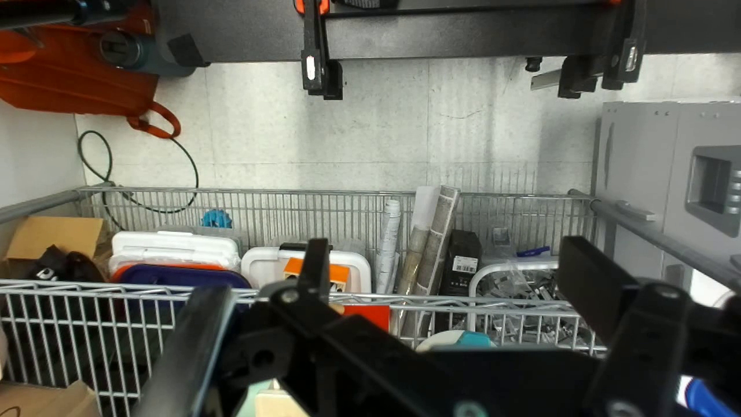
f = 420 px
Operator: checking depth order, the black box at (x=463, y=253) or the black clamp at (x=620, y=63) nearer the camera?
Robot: the black clamp
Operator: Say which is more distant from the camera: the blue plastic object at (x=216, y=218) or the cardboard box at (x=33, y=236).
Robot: the blue plastic object
